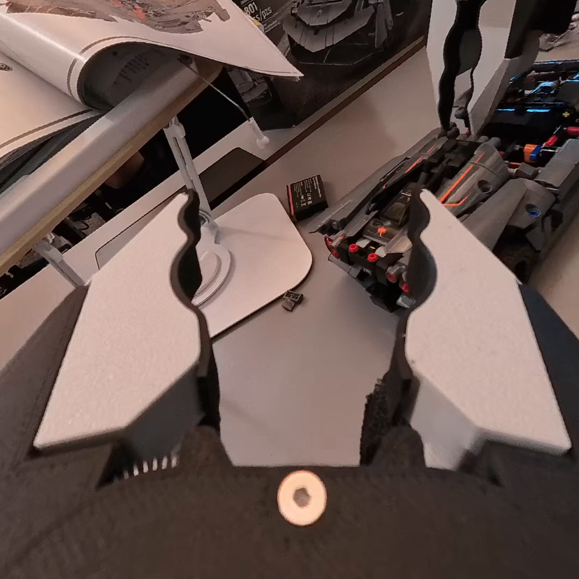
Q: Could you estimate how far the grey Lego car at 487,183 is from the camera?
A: 0.223 metres
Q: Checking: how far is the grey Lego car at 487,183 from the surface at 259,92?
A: 0.385 metres
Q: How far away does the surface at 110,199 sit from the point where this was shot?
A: 1.994 metres
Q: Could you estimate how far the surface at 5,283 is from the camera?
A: 2.053 metres
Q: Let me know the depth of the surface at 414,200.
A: 0.118 metres
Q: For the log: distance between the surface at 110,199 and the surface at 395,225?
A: 2.082 metres
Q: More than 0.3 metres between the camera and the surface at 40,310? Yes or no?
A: yes
